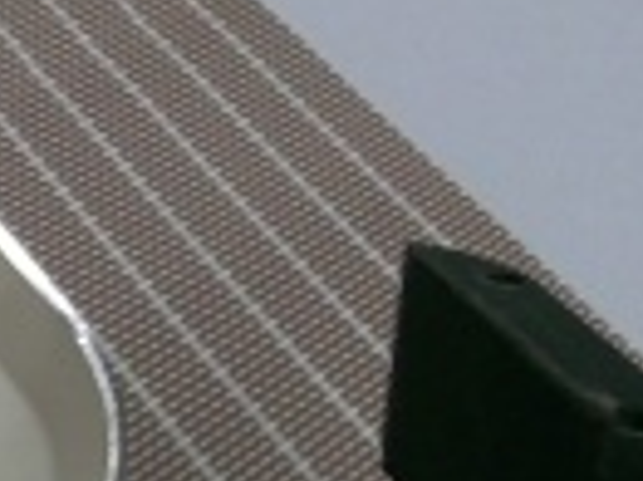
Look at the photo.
the striped mat at [213, 159] depth value - 199 millimeters.
the tray at [76, 404] depth value - 151 millimeters.
the spot at [31, 395] depth value - 158 millimeters.
the spot at [620, 51] depth value - 247 millimeters.
